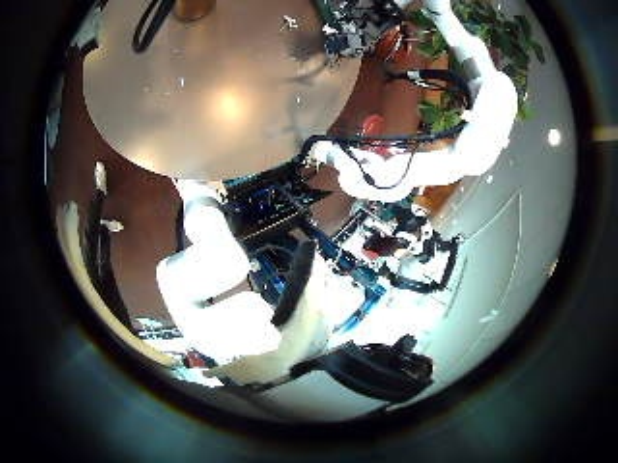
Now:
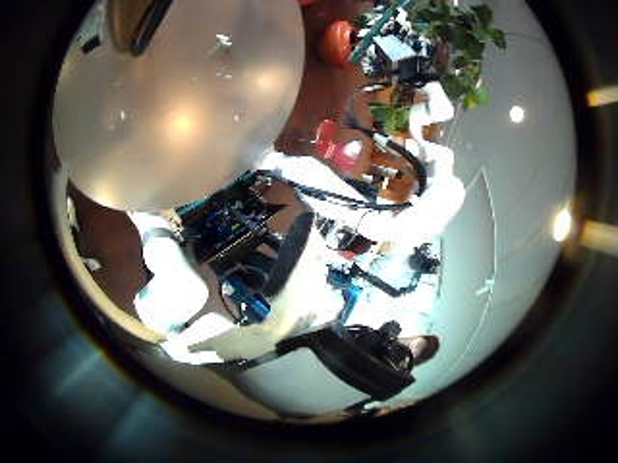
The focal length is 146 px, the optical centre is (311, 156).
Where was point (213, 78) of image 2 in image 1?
[276, 58]
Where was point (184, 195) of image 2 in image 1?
[235, 169]
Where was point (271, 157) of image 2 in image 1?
[322, 143]
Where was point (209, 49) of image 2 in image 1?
[273, 29]
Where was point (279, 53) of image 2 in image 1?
hidden
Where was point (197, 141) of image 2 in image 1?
[256, 118]
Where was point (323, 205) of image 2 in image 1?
[376, 196]
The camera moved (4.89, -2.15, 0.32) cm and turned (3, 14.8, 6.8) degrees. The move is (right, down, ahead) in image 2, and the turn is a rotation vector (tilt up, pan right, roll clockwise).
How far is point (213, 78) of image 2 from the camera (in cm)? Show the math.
In image 1: (276, 58)
Lens distortion: too large to triangulate
Estimated depth ≈ 29.8 cm
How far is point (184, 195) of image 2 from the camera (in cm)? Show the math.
In image 1: (235, 169)
Lens distortion: too large to triangulate
Estimated depth ≈ 29.5 cm
